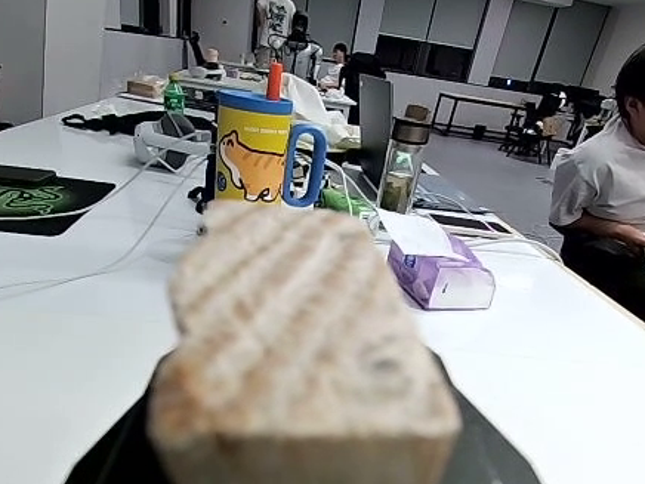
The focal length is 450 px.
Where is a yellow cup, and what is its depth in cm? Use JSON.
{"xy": [259, 138], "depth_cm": 47.6}
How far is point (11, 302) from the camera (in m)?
0.43
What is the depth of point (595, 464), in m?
0.35
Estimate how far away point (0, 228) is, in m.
0.58
